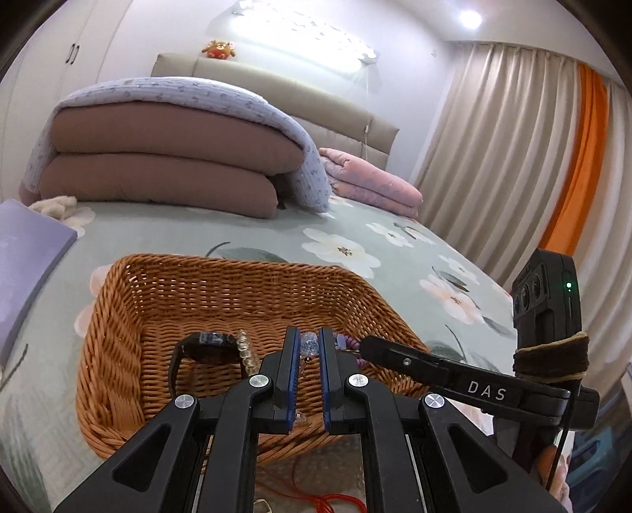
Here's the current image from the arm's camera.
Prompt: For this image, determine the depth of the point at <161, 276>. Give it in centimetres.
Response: 20.6

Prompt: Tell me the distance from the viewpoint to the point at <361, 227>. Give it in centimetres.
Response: 80.0

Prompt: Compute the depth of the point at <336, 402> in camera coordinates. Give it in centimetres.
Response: 7.3

